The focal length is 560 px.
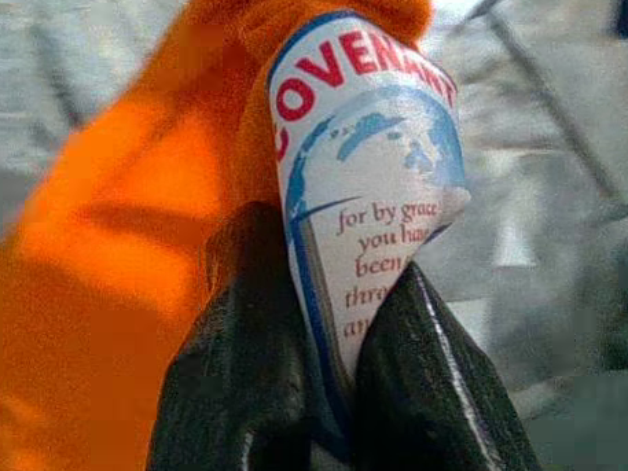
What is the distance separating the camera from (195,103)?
11.9 cm

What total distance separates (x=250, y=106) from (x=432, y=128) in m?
0.034

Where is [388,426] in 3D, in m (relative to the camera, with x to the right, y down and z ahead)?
(0.008, 0.021, 0.062)

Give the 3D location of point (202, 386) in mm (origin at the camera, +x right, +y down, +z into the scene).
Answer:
(-12, 16, 58)

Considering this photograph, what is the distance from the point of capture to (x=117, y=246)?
120mm

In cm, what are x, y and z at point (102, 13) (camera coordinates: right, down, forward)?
(-33.1, -34.8, 84.0)

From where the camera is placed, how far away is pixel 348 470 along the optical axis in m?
0.068

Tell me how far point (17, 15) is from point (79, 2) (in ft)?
0.312

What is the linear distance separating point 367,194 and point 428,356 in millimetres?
19

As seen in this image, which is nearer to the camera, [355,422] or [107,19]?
[355,422]

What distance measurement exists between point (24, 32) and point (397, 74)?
2.874 ft

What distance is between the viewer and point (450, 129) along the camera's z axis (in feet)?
0.243

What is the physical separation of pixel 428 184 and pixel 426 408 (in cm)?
2.5

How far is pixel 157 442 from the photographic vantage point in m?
0.059

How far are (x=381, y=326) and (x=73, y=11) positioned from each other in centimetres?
91.5

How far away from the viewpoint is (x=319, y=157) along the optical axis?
0.227 feet

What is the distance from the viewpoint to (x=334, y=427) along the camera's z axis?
0.067 meters

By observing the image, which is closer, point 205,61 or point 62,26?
point 205,61

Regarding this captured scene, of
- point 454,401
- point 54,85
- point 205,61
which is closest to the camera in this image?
point 454,401

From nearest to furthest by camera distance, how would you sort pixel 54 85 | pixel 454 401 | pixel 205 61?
pixel 454 401 → pixel 205 61 → pixel 54 85

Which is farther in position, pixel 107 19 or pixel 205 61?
pixel 107 19

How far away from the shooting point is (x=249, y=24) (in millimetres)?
101

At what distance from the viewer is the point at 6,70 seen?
2.473 feet
